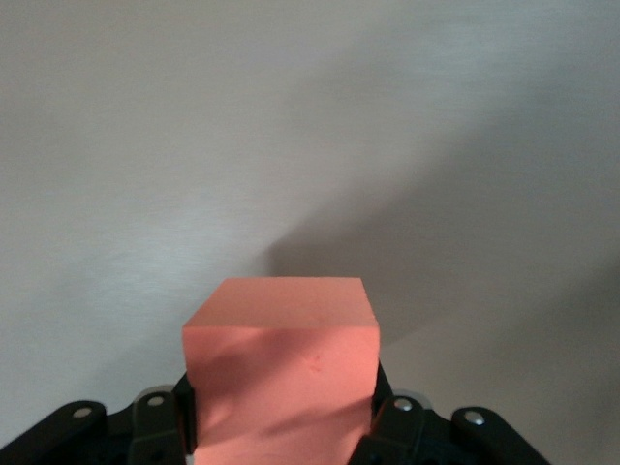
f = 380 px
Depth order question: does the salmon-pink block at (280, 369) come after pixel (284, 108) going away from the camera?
nope
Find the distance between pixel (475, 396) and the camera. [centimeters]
Somewhere near 22 centimeters.
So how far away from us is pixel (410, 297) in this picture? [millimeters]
Depth: 207 millimeters.
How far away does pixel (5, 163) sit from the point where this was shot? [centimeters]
It's roughly 20 centimeters from the lens.
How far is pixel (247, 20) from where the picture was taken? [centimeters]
It's roughly 18 centimeters from the lens.
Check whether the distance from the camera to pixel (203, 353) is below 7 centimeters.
nope
